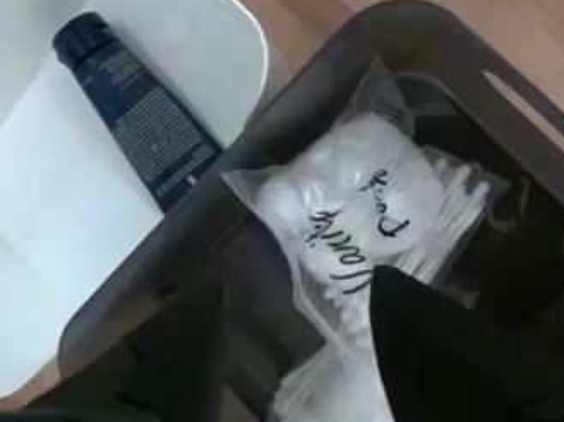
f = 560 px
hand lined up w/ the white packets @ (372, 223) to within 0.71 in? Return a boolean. false
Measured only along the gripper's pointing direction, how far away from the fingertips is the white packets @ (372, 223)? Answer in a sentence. Projected onto the approach axis, the distance from the fingertips to the white packets @ (372, 223) comes to 8 cm.
